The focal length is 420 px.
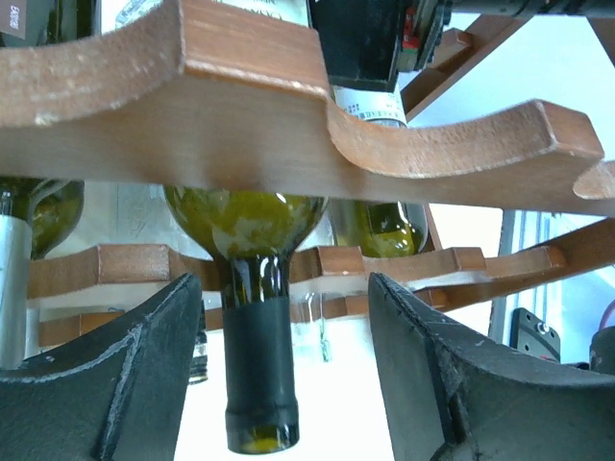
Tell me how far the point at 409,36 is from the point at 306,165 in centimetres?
12.1

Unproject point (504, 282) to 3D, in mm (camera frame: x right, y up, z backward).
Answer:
(155, -41, -335)

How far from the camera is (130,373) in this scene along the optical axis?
7.9 cm

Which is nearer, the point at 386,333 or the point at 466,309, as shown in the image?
the point at 386,333

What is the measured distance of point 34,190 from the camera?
0.139 meters

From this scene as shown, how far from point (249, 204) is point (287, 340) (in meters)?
0.053

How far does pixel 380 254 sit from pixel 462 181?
246 mm

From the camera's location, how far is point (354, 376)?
14.05 inches

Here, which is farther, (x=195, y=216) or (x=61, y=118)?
(x=195, y=216)

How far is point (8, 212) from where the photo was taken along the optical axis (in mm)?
131

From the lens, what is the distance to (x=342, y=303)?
0.330 meters

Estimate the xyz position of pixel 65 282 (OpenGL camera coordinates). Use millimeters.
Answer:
(-89, -19, -147)

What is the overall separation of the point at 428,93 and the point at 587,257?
0.580 ft

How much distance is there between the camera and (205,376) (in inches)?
10.08

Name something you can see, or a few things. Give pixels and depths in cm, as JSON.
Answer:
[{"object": "wine rack", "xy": [253, 134], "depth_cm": 8.0}, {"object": "wine bottle", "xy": [258, 336], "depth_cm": 15.0}]

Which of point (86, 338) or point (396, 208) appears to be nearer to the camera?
point (86, 338)

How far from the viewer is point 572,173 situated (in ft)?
0.411

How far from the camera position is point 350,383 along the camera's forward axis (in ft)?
1.156
